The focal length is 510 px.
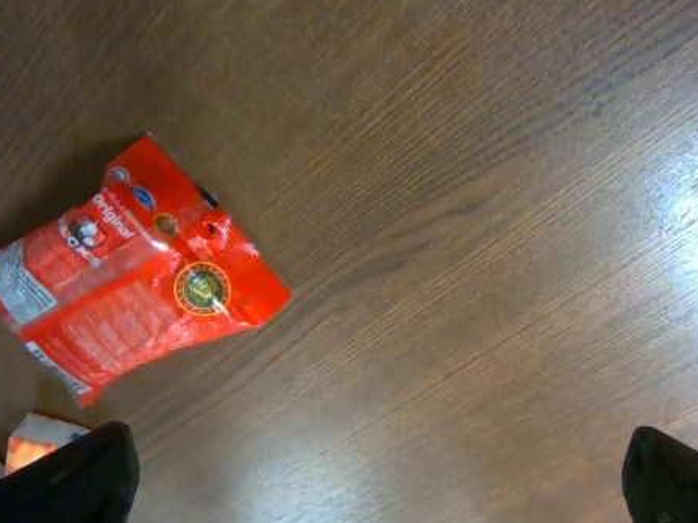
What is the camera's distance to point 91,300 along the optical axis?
271 mm

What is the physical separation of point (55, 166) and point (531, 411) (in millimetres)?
307

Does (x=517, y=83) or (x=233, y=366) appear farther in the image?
(x=233, y=366)

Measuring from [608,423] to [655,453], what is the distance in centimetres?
24.7

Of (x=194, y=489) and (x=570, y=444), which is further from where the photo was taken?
(x=194, y=489)

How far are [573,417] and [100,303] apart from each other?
27.6 cm

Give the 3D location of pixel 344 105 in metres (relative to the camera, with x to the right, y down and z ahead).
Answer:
(-0.002, -0.076, 0.248)

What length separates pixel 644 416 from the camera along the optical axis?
0.289 m

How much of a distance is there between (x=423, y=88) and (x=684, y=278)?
0.550ft

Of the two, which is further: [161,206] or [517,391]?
[517,391]

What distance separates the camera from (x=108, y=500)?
0.290 ft

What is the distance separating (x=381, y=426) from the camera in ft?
1.052

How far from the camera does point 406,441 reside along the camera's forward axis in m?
0.322

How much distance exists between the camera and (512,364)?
0.949ft

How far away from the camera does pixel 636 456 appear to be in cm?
8.8

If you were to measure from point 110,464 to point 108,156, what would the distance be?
0.227 meters

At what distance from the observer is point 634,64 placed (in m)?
0.221

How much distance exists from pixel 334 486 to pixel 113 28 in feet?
0.991

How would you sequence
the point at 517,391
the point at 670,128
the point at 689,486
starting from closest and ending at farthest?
the point at 689,486
the point at 670,128
the point at 517,391

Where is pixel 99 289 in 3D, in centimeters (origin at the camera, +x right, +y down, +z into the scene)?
(-12.8, 1.5, 26.7)

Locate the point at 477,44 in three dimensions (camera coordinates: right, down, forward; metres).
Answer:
(0.059, -0.099, 0.229)

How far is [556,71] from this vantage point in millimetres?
227

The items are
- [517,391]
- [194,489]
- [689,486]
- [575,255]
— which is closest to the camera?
[689,486]
